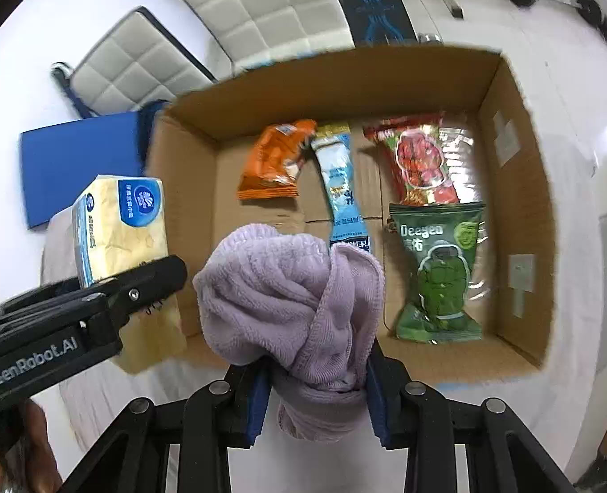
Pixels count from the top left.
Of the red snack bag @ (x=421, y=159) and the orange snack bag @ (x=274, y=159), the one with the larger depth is the orange snack bag.
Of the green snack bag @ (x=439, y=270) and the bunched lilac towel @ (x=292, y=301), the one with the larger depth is the green snack bag.
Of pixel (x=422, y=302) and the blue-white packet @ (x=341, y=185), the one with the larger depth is the blue-white packet @ (x=341, y=185).
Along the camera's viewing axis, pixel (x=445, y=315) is 19.3 cm out.
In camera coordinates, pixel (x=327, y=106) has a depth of 26.0 cm.
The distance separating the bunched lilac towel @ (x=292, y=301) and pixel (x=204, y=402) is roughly 4.2 cm.
